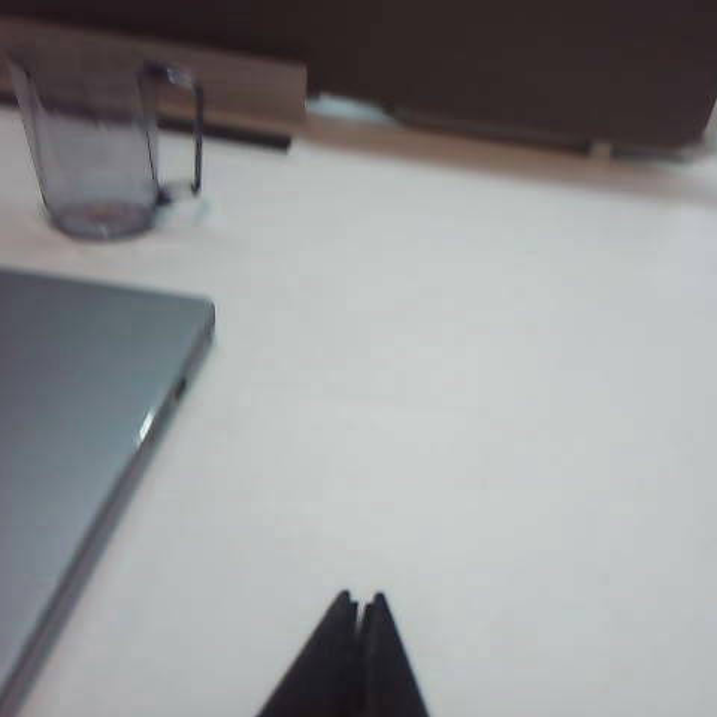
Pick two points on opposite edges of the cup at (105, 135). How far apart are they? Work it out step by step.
Actual span: about 12.0 cm
Edge pixels: (105, 50), (105, 238)
Span in the image = 238 - 50 = 188 px
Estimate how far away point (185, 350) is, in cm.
33.1
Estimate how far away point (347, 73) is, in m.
0.710
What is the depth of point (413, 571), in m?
0.269
